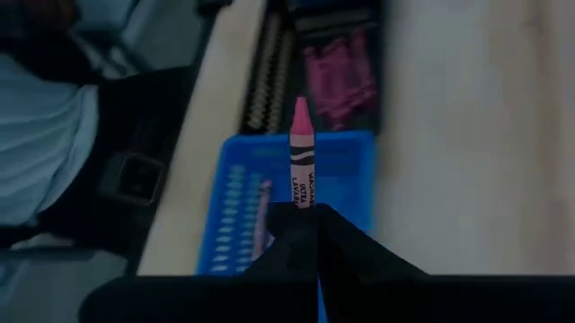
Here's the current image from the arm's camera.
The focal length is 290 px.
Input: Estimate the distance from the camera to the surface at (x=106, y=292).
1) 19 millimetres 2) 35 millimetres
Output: 2) 35 millimetres
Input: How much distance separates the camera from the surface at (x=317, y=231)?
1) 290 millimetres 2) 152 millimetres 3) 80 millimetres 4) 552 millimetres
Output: 3) 80 millimetres
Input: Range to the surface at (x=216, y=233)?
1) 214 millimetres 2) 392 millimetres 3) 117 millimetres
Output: 1) 214 millimetres
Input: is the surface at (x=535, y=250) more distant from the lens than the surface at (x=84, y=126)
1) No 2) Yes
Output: 1) No
